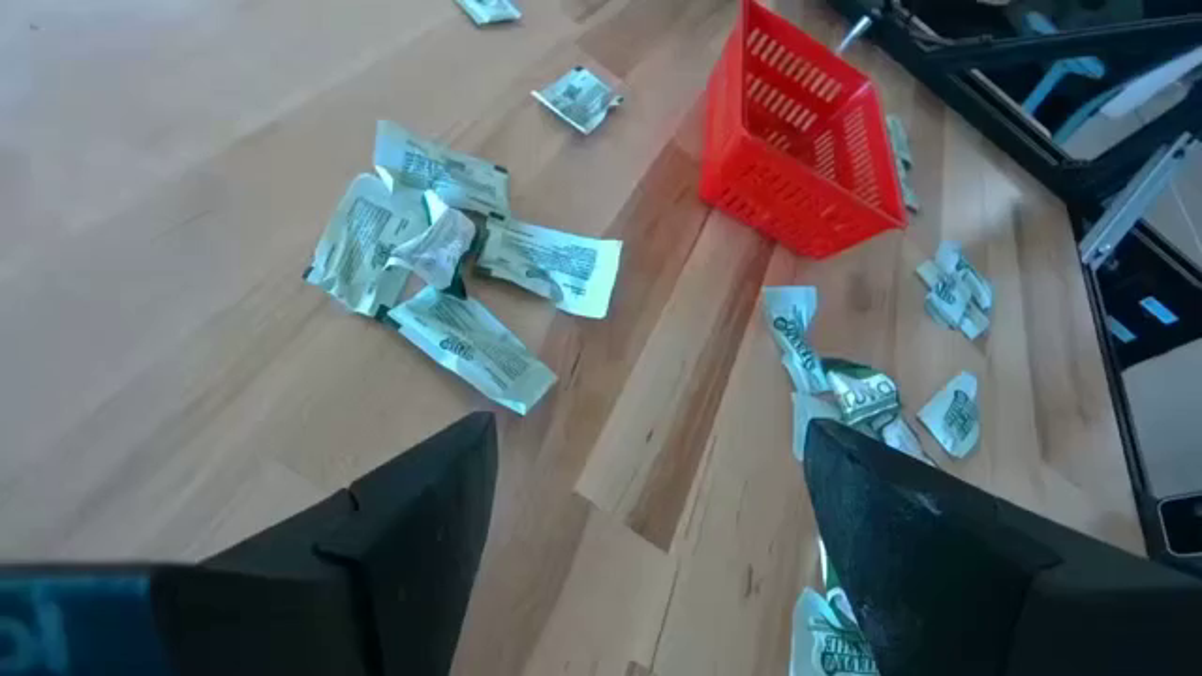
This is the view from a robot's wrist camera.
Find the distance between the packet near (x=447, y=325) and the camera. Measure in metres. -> Estimated at 0.229m.
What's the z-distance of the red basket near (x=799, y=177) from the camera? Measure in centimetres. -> The red basket near (x=799, y=177) sits about 31.6cm away.
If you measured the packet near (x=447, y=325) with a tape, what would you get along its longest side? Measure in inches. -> About 2.4in.
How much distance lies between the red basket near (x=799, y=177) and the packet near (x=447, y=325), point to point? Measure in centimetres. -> It comes to 19.9cm.
